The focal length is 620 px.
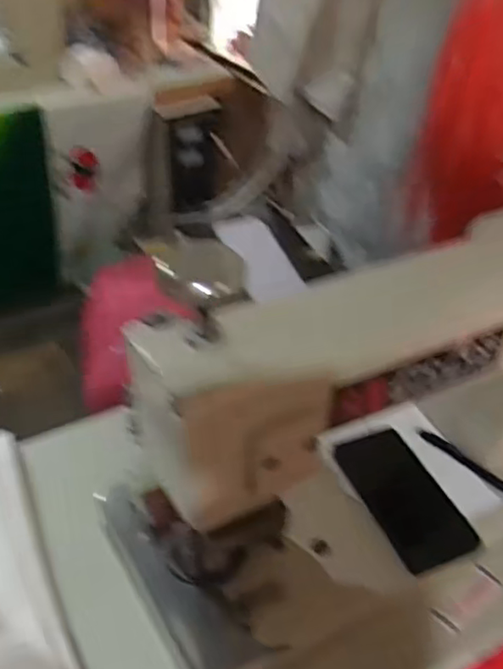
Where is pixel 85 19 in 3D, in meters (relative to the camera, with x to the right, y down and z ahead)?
(-0.437, -0.782, 1.850)

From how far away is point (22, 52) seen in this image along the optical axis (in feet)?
5.626

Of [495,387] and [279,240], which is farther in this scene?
[279,240]

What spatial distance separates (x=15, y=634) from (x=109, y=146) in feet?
4.949

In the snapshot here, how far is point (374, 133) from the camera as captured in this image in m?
1.591

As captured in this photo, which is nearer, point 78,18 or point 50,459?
point 50,459

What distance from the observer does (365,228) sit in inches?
66.99

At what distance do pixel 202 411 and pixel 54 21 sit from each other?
1.583 metres

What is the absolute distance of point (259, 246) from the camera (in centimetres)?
171.4

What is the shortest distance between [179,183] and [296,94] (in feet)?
1.310

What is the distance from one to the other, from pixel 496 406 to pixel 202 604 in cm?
34.4

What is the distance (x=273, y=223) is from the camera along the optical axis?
172.2 centimetres

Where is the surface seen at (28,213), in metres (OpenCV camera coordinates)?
(-0.612, -0.302, 1.811)

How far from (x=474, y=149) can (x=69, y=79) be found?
107.2cm

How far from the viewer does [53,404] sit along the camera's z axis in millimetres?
2033

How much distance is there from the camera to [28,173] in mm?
1733

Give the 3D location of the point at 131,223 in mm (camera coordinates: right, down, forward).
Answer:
(-355, -297, 1940)

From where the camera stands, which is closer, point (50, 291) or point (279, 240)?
point (279, 240)

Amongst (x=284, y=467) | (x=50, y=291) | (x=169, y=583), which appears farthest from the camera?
(x=50, y=291)

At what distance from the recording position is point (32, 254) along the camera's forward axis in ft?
6.170

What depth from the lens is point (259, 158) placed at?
1900 millimetres

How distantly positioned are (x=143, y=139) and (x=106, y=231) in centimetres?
27.7

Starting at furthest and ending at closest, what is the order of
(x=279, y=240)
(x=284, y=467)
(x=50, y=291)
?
(x=50, y=291), (x=279, y=240), (x=284, y=467)
